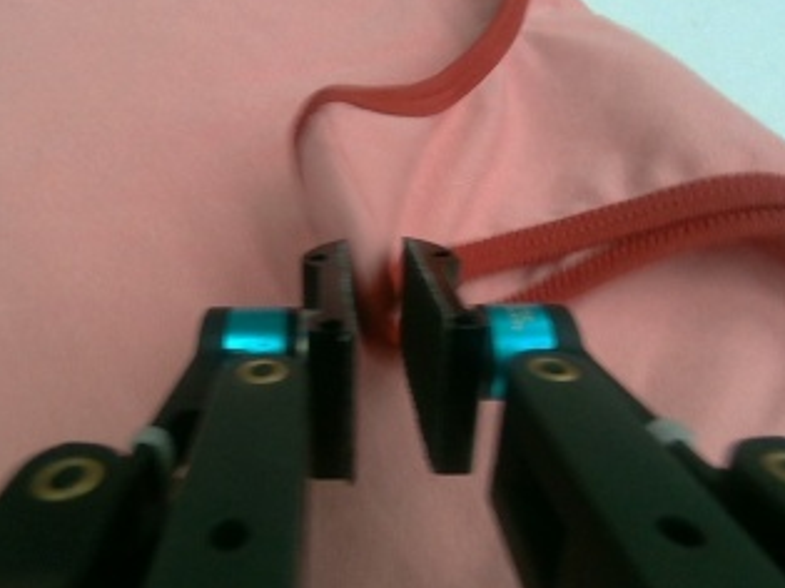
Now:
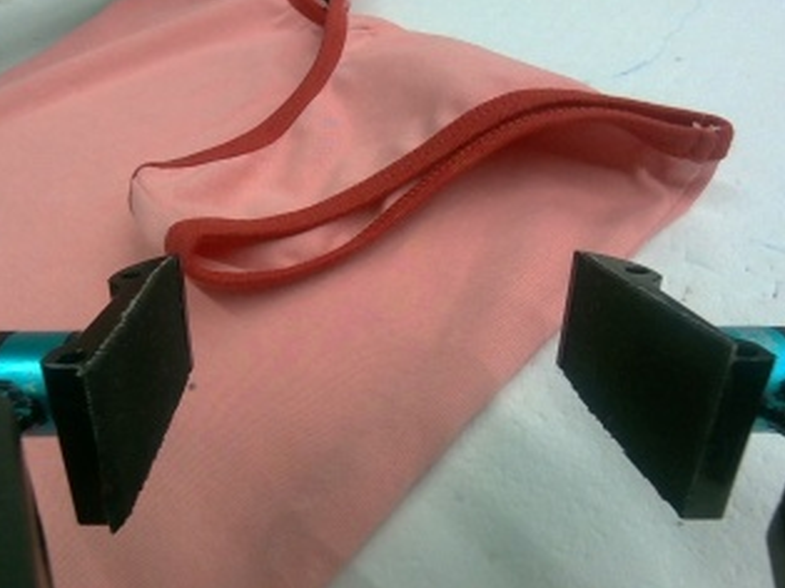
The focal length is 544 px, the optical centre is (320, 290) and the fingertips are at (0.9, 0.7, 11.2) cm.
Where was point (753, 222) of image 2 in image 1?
out of view
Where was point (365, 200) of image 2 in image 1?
[552, 247]
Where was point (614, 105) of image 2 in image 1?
out of view
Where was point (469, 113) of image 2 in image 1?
[703, 182]
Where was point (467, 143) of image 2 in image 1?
[691, 219]
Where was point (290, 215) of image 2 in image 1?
[466, 246]
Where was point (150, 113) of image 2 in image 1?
[265, 16]
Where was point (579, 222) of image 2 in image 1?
[780, 347]
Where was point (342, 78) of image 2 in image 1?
[519, 54]
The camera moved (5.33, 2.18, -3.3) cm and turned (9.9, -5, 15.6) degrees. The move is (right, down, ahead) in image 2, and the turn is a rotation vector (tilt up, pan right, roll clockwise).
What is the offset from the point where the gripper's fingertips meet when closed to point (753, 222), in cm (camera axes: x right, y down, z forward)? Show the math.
In image 1: out of view, so can't triangulate
Depth ≈ 14.9 cm
Right of the camera = (x − centre x) × depth / focal length = (753 − 320) × 14.9 / 544 = 11.9 cm
Down from the camera = (y − centre y) × depth / focal length = (222 − 290) × 14.9 / 544 = -1.9 cm
From the fingertips = (right, down, depth) − fingertips = (11.9, -1.9, 14.9) − (0.9, 0.7, 11.2) = (11.0, -2.6, 3.7) cm
Between the fingers? no
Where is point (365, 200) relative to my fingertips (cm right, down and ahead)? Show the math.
In image 1: (552, 247)
Lens distortion: small
Corrected for the turn = (552, 247) rotated by (-9.9, 5, -15.6) degrees = (599, 271)
Parallax in x = 599 − 365 = 234 px
Pixels from centre = 599 − 320 = 279 px
Depth = (focal length × move right − pixels from centre × move ahead) / parallax = (544 × 5.33 − 279 × (-3.3)) / 234 = (2899.52 − (-920.7)) / 234 = 3820.22 / 234 = 16.3 cm
Right of the camera = (x − centre x) × depth / focal length = (365 − 320) × 16.3 / 544 = 1.3 cm
Down from the camera = (y − centre y) × depth / focal length = (200 − 290) × 16.3 / 544 = -2.7 cm
From the fingertips = (right, down, depth) − fingertips = (1.3, -2.7, 16.3) − (0.9, 0.7, 11.2) = (0.4, -3.4, 5.1) cm
Between the fingers? no
